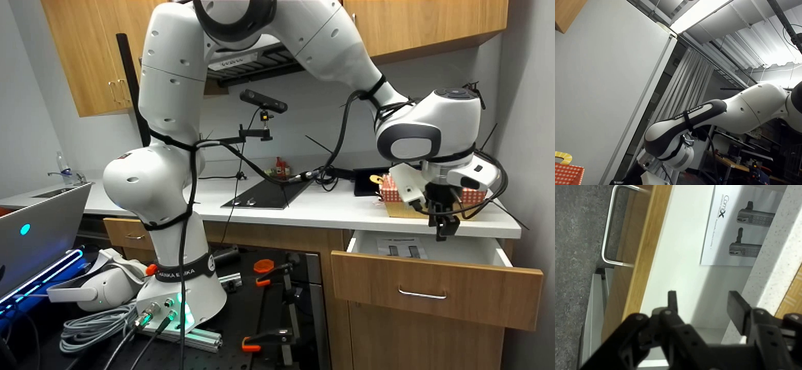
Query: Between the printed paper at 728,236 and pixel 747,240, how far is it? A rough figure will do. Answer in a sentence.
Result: The actual distance between pixel 747,240 and the printed paper at 728,236 is close to 49 mm.
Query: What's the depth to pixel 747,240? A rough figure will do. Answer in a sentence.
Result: The z-distance from the camera to pixel 747,240 is 384 mm.
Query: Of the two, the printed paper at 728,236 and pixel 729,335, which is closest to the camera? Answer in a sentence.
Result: Of the printed paper at 728,236 and pixel 729,335, the camera is closer to pixel 729,335.
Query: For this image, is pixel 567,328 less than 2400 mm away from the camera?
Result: Yes
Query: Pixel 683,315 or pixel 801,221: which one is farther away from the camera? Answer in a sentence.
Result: Comparing pixel 683,315 with pixel 801,221, the object at greater depth is pixel 683,315.
